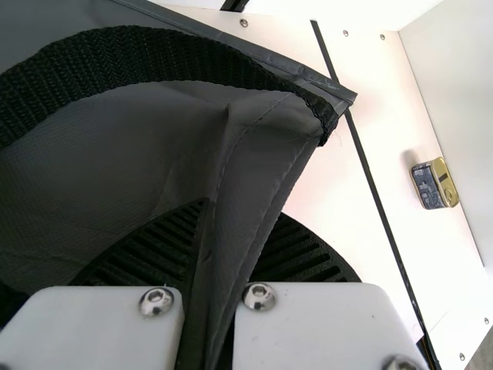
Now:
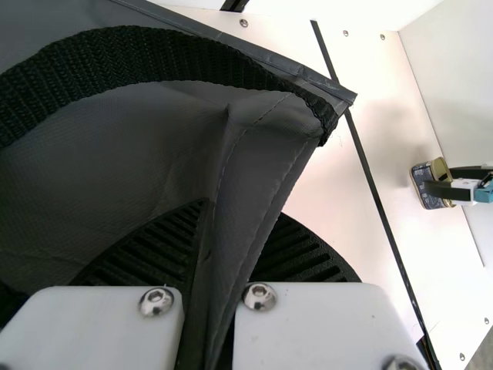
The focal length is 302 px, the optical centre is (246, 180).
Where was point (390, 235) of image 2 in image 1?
[390, 235]
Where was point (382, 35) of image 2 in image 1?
[382, 35]
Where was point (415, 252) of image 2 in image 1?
[415, 252]
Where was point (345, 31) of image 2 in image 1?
[345, 31]
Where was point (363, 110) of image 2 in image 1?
[363, 110]
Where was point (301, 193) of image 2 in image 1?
[301, 192]
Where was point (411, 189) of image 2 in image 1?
[411, 189]
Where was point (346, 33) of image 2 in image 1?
[346, 33]
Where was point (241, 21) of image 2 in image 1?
[241, 21]
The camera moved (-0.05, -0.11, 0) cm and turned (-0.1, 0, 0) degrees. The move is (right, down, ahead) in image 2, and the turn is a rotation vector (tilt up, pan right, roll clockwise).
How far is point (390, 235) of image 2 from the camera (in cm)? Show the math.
In image 1: (390, 235)
Lens distortion: small
Without the rotation = (390, 235) rotated by (0.1, 0, 0) degrees = (390, 234)
Parallax in y = 234 - 235 = -1 px, too small to triangulate
Estimated depth ~ 52.4 cm
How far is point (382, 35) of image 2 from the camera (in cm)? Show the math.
In image 1: (382, 35)
Lens distortion: small
Without the rotation = (382, 35) rotated by (0.1, 0, 0) degrees = (382, 34)
Parallax in y = 34 - 35 = -1 px, too small to triangulate
Estimated depth ~ 67.6 cm
